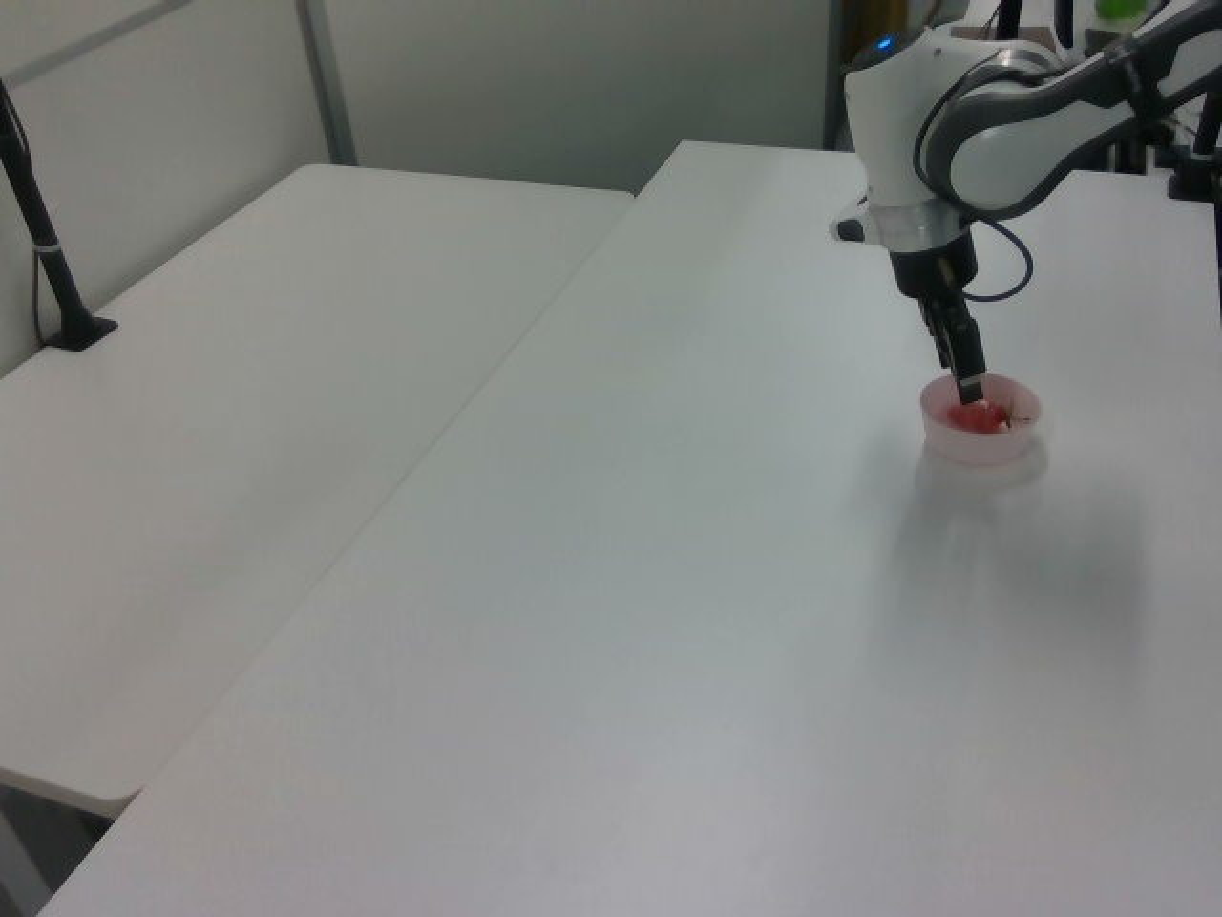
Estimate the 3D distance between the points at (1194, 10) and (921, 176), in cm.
25.0
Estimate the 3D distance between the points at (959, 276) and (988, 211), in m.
0.157
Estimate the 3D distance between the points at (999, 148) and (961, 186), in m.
0.041
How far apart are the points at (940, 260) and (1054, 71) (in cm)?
18.7
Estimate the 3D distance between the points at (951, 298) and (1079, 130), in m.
0.236
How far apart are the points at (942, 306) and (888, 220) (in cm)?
10.1
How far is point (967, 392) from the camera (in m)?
1.121
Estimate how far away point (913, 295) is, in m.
1.087
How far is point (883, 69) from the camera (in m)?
0.959
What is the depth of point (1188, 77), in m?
0.826
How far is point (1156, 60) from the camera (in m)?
0.824
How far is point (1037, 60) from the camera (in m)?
0.943
